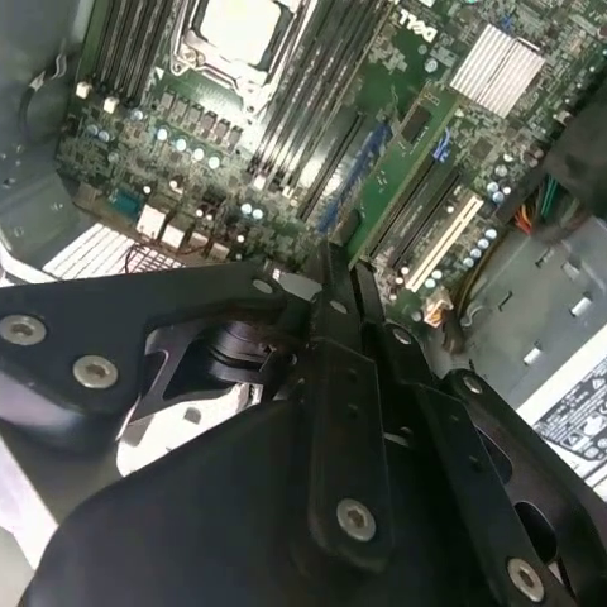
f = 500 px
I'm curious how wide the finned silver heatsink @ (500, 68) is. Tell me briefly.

Roughly 4.2 centimetres.

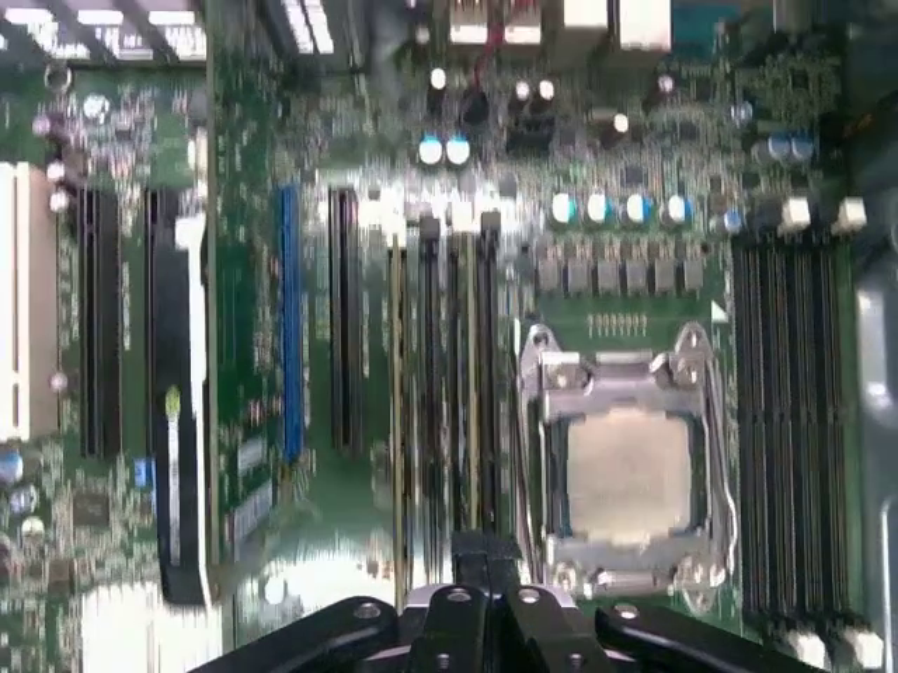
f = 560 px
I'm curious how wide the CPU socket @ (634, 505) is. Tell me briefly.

Roughly 7.1 centimetres.

